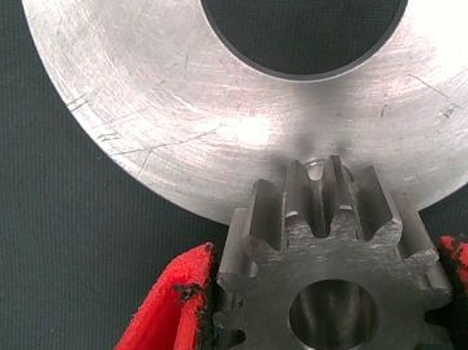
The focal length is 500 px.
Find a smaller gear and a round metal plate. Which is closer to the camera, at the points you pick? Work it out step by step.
Smaller gear: pixel (333, 277), depth ≈ 8.1 cm
Round metal plate: pixel (198, 122), depth ≈ 12.9 cm
Comparison: 8.1 < 12.9
Closer to the camera: smaller gear
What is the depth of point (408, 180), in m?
0.133
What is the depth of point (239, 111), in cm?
12.8
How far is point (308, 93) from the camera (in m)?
0.127
